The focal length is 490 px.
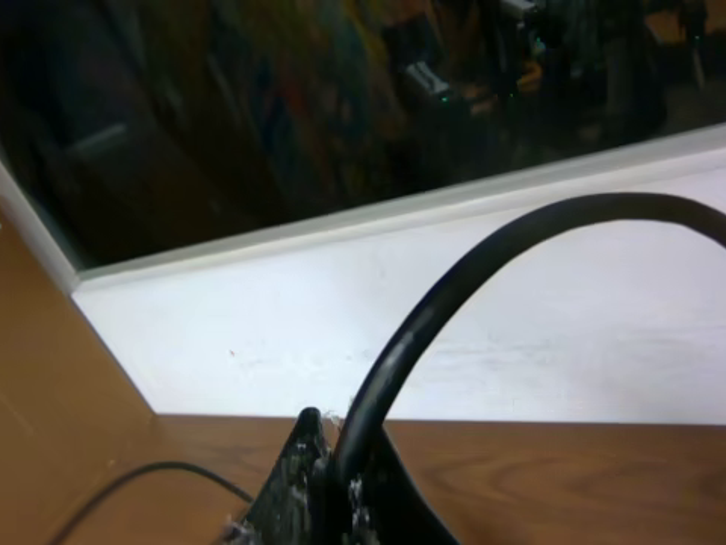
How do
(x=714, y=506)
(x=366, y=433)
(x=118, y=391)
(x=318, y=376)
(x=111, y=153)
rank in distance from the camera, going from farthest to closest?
(x=118, y=391)
(x=111, y=153)
(x=318, y=376)
(x=714, y=506)
(x=366, y=433)

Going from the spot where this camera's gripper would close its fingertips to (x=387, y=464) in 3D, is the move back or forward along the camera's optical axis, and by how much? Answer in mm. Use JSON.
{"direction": "back", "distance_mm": 23}

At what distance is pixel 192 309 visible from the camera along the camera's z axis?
0.90 metres

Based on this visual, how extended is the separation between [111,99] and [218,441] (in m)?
0.72

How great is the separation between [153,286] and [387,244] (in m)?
0.49

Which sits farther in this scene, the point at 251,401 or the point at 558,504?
the point at 251,401

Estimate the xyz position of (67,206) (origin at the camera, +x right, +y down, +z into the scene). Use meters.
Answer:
(-0.638, -0.142, 1.005)

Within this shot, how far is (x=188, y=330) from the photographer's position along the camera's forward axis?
0.94m

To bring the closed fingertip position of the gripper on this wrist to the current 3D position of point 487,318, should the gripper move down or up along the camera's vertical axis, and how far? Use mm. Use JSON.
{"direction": "down", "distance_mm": 29}

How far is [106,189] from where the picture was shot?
3.232 feet

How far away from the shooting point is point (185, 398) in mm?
1070

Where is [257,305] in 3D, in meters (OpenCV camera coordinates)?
(-0.182, 0.056, 0.834)

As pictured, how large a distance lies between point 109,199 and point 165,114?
218mm

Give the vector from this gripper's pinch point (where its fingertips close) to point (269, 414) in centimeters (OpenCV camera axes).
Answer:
(-18.2, 25.2, 89.0)

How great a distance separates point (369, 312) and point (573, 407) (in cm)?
32.2

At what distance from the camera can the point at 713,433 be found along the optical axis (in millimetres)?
659

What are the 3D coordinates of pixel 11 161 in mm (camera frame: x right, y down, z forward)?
(-716, -227, 936)

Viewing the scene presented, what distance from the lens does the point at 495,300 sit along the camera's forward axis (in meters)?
0.68

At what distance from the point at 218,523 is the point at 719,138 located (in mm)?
857

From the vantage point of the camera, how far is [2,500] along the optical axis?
0.85 metres

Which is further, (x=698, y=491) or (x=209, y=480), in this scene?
(x=209, y=480)

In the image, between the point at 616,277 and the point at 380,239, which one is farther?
the point at 380,239

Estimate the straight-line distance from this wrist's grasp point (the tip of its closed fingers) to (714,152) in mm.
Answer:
571

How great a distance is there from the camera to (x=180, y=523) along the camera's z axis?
0.82 m

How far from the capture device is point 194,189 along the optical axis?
38.66 inches

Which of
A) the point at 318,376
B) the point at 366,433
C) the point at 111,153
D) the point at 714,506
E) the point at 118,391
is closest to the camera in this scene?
the point at 366,433

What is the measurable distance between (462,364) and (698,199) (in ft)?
1.20
